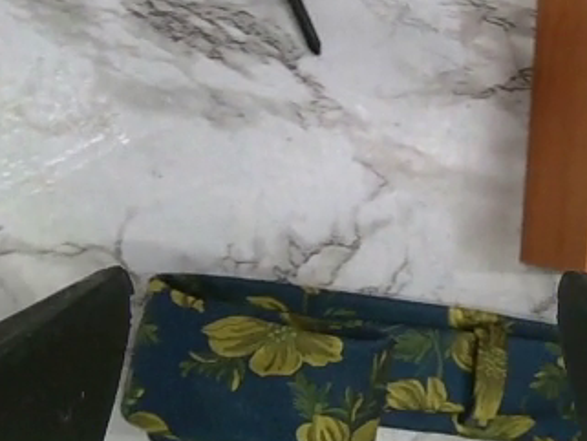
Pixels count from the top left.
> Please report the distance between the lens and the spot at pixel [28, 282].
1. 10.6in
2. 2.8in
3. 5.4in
1
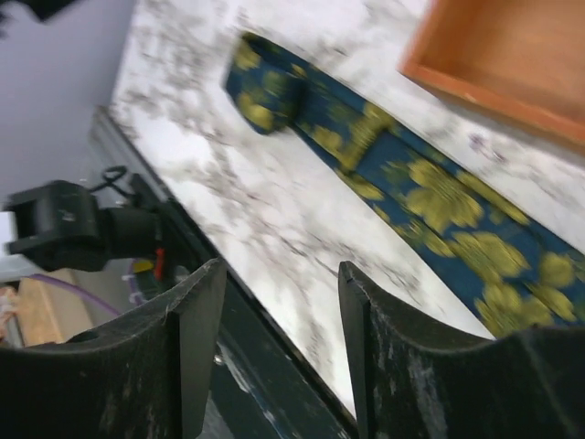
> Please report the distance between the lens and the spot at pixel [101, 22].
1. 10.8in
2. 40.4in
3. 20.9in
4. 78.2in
3
